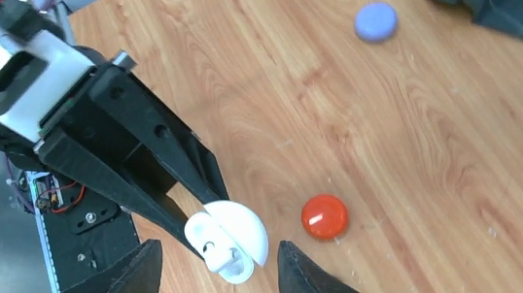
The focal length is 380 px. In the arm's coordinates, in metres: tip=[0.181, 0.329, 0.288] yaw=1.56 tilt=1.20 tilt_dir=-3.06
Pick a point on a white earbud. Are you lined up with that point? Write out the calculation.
White earbud: at (228, 235)
Going straight down, the gripper lands at: (252, 274)
Offset right in the image ≈ -0.010 m
Offset up in the image ≈ 0.019 m
Image right, in the arm's axes = (cos(yaw), sin(yaw)) = (cos(1.56), sin(1.56)) = (0.011, 1.000)
Image up, in the arm's axes = (-sin(yaw), cos(yaw)) = (-1.000, 0.011)
Move = offset right × image right + offset up × image up = -0.010 × (0.011, 1.000) + 0.019 × (-1.000, 0.011) = (-0.019, -0.010) m
Goal = tip + move = (0.181, 0.329) + (-0.019, -0.010) = (0.162, 0.319) m
Length of the move = √((-0.019)² + (-0.010)²) = 0.021 m
Lined up (within 0.02 m)? 0.021 ≥ 0.02, so no
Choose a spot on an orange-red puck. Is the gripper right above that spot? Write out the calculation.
Orange-red puck: at (326, 213)
Going straight down, the gripper lands at: (252, 274)
Offset right in the image ≈ 0.045 m
Offset up in the image ≈ 0.085 m
Image right, in the arm's axes = (cos(yaw), sin(yaw)) = (cos(1.56), sin(1.56)) = (0.011, 1.000)
Image up, in the arm's axes = (-sin(yaw), cos(yaw)) = (-1.000, 0.011)
Move = offset right × image right + offset up × image up = 0.045 × (0.011, 1.000) + 0.085 × (-1.000, 0.011) = (-0.085, 0.046) m
Goal = tip + move = (0.181, 0.329) + (-0.085, 0.046) = (0.096, 0.375) m
Length of the move = √((-0.085)² + 0.046²) = 0.097 m
Lined up (within 0.02 m)? 0.097 ≥ 0.02, so no
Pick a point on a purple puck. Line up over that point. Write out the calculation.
Purple puck: at (377, 18)
Going straight down, the gripper lands at: (252, 274)
Offset right in the image ≈ 0.123 m
Offset up in the image ≈ 0.325 m
Image right, in the arm's axes = (cos(yaw), sin(yaw)) = (cos(1.56), sin(1.56)) = (0.011, 1.000)
Image up, in the arm's axes = (-sin(yaw), cos(yaw)) = (-1.000, 0.011)
Move = offset right × image right + offset up × image up = 0.123 × (0.011, 1.000) + 0.325 × (-1.000, 0.011) = (-0.324, 0.127) m
Goal = tip + move = (0.181, 0.329) + (-0.324, 0.127) = (-0.143, 0.456) m
Length of the move = √((-0.324)² + 0.127²) = 0.348 m
Lined up before the move (within 0.02 m)? 0.348 ≥ 0.02, so no
